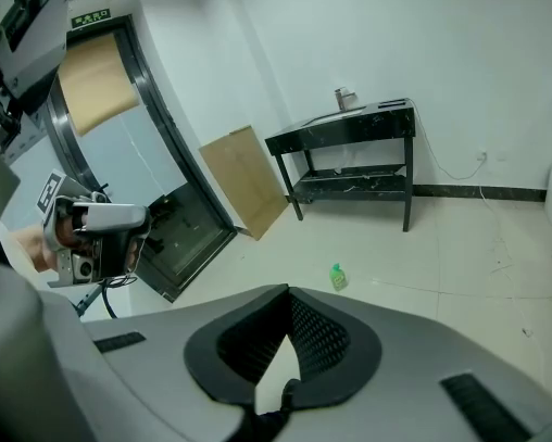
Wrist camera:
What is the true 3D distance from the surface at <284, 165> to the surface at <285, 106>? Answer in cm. Measured point to point, the surface at <284, 165> and the surface at <285, 106> are 60.8 centimeters apart.
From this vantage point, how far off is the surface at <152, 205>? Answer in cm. The estimated depth of the surface at <152, 205> from the camera is 125.8 centimeters.
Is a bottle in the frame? Yes
